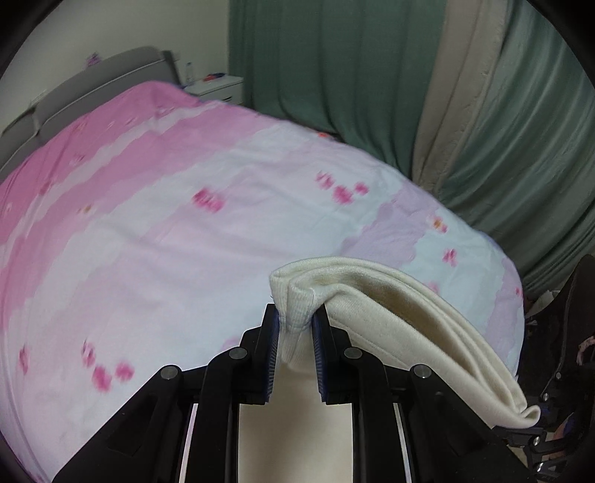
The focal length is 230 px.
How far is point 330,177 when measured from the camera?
1.554 ft

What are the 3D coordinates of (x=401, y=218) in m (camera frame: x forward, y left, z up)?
(0.491, -0.248, 0.079)

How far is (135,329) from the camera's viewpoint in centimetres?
26.9

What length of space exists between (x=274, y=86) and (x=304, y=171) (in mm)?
1255

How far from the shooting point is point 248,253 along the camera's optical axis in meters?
0.367

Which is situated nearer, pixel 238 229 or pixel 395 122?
pixel 238 229

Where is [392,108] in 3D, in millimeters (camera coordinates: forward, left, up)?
(1001, -543, 798)

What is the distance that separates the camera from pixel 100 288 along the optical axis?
28.9 centimetres

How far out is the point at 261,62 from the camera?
3.757 feet

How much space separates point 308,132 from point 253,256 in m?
0.421

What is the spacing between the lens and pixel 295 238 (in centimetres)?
39.3

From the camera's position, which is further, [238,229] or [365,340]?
[238,229]

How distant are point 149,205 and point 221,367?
1.461 ft

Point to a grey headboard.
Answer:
[93, 82]

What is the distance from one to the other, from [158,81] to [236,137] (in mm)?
677

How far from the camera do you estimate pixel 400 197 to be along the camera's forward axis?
508 millimetres

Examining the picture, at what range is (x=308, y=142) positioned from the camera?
541 mm
